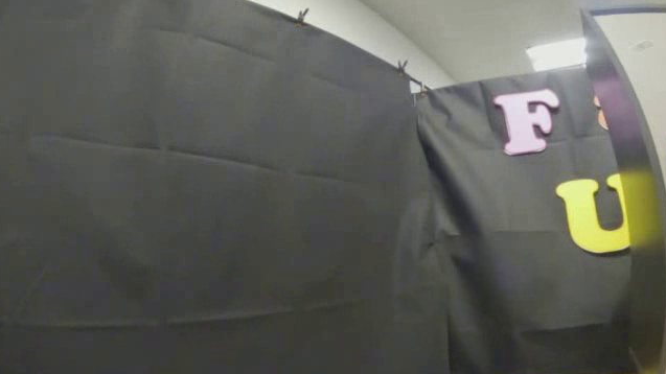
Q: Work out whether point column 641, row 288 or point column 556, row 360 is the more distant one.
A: point column 556, row 360
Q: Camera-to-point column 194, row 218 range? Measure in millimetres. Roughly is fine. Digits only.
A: 718
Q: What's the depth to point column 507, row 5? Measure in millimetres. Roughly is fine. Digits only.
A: 2254
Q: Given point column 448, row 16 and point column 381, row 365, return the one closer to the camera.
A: point column 381, row 365
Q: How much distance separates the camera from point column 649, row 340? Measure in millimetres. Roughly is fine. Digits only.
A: 360
